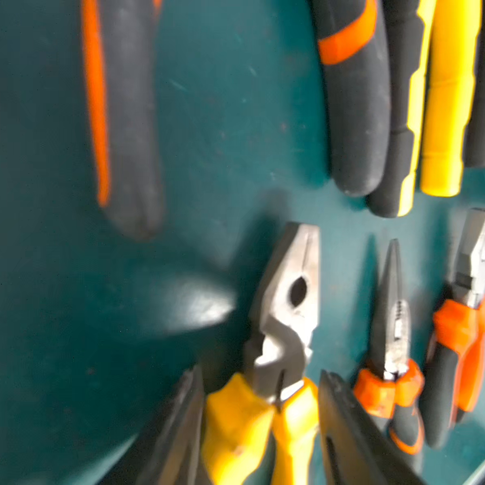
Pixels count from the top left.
Q1. Looking at this frame, how far are the fingertips from the pliers at (464, 319)? Measure in centimetres. Round it. Just the number.
A1. 14

